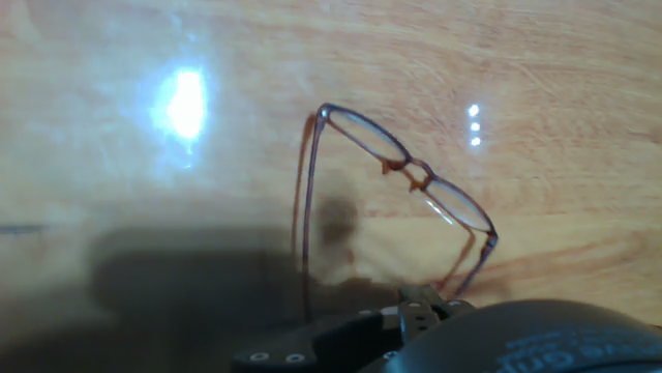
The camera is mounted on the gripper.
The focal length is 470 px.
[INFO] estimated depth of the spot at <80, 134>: 9 inches
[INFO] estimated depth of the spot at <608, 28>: 13 inches
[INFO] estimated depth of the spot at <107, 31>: 9 inches
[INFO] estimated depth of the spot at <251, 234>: 10 inches
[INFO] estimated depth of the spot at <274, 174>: 10 inches
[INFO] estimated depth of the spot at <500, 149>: 12 inches
